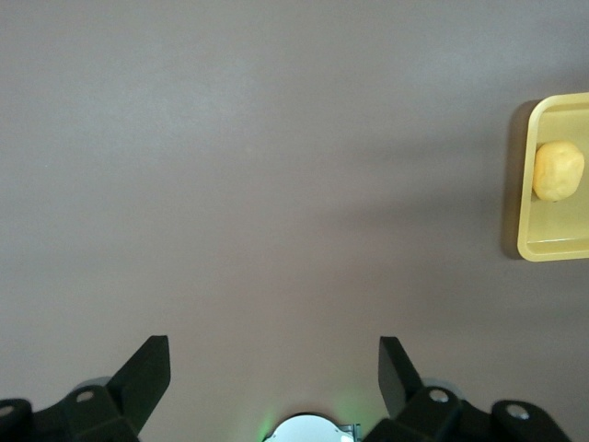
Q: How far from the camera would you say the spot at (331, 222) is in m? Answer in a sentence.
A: In camera coordinates, the spot at (331, 222) has a depth of 0.596 meters.
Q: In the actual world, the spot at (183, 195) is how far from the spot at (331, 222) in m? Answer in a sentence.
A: The actual distance between the spot at (183, 195) and the spot at (331, 222) is close to 0.249 meters.
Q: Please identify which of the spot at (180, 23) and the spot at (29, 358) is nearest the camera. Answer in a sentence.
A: Between the spot at (180, 23) and the spot at (29, 358), the one closer to the camera is the spot at (180, 23).
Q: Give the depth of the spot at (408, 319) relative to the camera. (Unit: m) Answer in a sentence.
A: Relative to the camera, the spot at (408, 319) sits at a depth of 0.643 meters.
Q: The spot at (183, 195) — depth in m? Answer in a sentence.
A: The estimated depth of the spot at (183, 195) from the camera is 0.587 meters.
